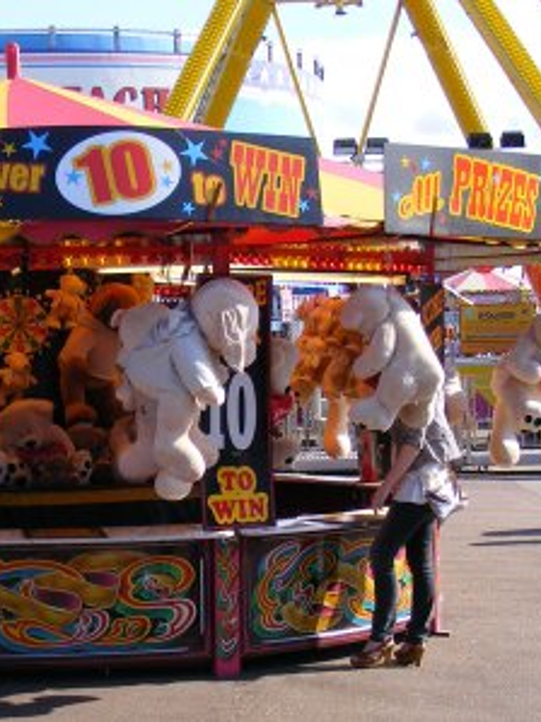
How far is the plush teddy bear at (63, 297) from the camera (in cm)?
1011.7
